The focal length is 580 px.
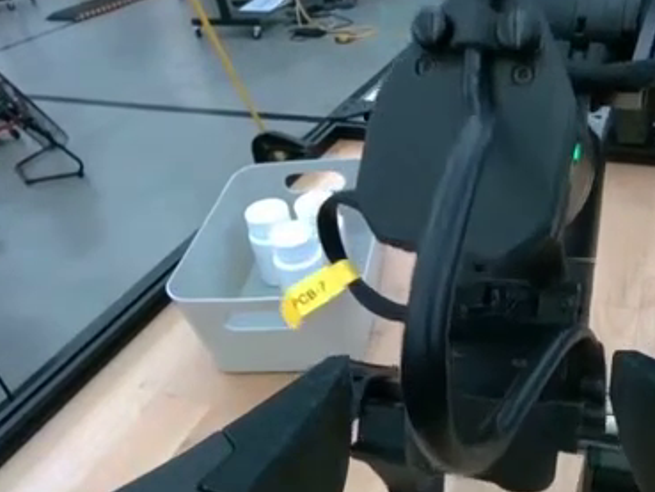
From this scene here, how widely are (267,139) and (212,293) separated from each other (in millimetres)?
304

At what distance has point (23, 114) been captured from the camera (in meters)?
3.070

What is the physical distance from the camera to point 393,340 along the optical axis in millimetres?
447

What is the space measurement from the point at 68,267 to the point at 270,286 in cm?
202.5

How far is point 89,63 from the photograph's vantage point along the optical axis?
14.694 ft

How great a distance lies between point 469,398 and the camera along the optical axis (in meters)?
0.157

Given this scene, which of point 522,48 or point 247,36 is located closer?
point 522,48

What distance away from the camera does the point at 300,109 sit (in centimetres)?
319.6

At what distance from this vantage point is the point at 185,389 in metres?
0.452

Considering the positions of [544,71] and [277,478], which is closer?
[277,478]

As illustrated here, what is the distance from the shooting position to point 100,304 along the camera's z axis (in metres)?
2.103

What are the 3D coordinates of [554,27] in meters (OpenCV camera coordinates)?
(0.083, -0.080, 0.203)

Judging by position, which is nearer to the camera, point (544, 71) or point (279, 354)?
point (544, 71)

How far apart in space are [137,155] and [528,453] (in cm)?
311.0

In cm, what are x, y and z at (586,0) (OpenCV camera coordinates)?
(9.4, -8.9, 19.9)

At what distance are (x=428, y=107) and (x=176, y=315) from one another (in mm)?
418

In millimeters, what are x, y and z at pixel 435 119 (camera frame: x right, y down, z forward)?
(29, -33, 150)

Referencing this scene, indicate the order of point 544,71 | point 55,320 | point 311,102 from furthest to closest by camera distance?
point 311,102
point 55,320
point 544,71

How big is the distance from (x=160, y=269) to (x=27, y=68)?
182.14 inches

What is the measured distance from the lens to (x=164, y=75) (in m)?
4.026

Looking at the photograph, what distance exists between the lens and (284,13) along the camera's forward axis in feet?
15.053

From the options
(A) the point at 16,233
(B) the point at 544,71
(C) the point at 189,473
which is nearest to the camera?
(C) the point at 189,473

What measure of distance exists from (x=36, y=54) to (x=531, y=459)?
5394mm
